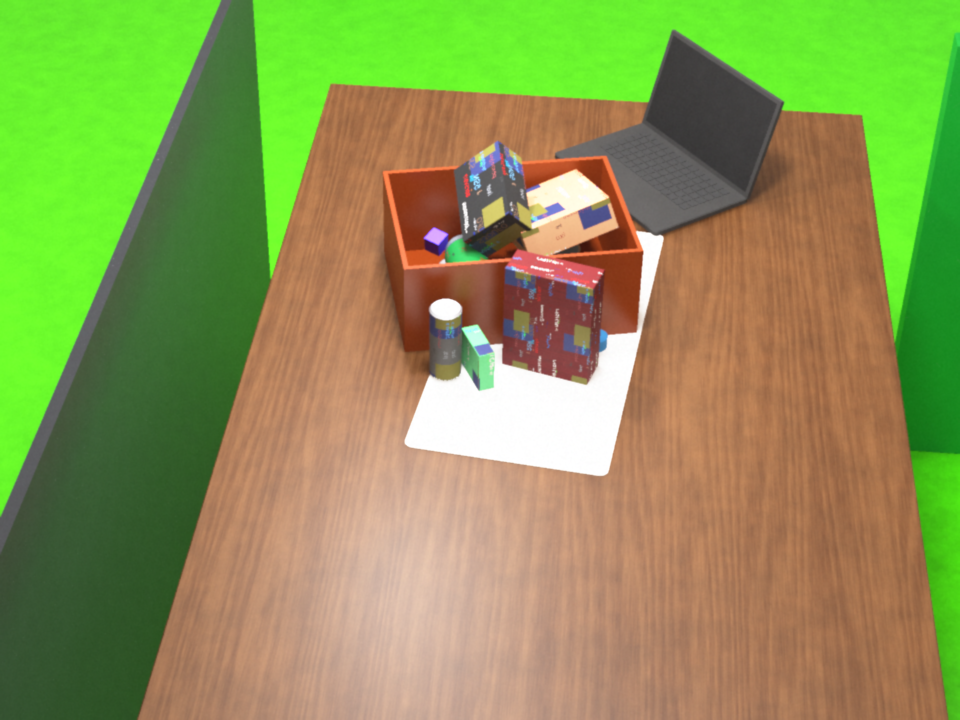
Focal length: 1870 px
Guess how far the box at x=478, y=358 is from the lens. Approximately 3.03 m
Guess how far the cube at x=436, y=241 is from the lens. Approximately 3.20 m
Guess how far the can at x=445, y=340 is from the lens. Approximately 3.03 m
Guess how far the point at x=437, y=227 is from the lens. Approximately 3.36 m
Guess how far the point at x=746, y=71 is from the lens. Approximately 5.67 m
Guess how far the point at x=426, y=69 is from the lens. Approximately 5.64 m
